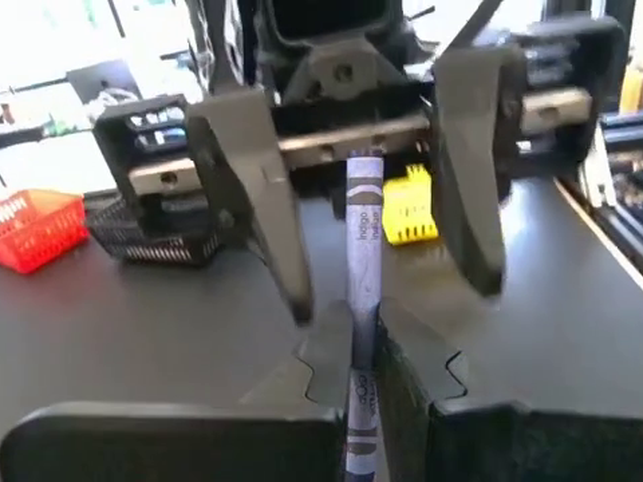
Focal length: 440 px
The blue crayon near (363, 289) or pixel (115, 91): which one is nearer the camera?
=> Pretty sure it's the blue crayon near (363, 289).
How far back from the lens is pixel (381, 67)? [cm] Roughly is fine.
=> 14 cm or so.
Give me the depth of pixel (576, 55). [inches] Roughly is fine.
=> Roughly 6 in.
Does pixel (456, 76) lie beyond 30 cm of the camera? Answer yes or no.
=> no
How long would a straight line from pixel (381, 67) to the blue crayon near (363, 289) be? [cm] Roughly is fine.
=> approx 8 cm
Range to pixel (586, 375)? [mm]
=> 258 mm from the camera.
